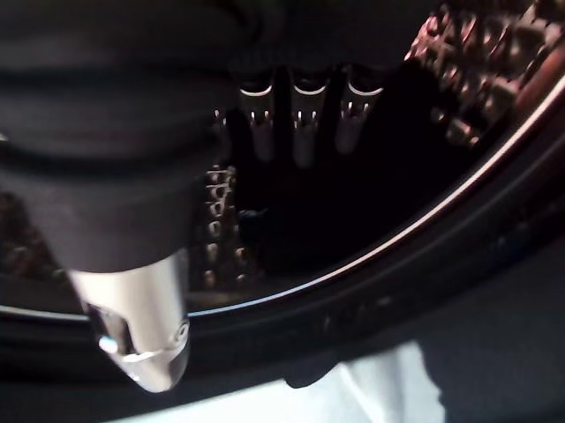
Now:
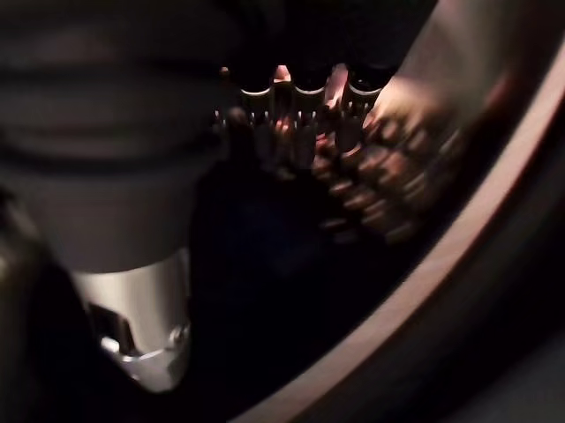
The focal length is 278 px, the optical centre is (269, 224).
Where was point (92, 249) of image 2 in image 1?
on the gripper
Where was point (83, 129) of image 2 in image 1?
on the gripper
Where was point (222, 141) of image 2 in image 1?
on the gripper
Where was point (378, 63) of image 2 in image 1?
on the gripper
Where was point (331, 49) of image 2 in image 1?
on the gripper
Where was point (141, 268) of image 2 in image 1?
on the gripper
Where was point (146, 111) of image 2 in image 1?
on the gripper
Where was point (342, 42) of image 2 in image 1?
on the gripper
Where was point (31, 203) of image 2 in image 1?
on the gripper
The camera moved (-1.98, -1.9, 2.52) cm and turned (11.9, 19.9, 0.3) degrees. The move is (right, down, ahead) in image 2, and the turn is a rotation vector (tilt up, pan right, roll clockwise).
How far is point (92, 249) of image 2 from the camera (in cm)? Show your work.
Match in image 1: it moves with the camera, so can't triangulate
Estimated depth: about 6.2 cm
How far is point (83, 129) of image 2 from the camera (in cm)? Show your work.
Match in image 1: it moves with the camera, so can't triangulate
Estimated depth: about 4.8 cm
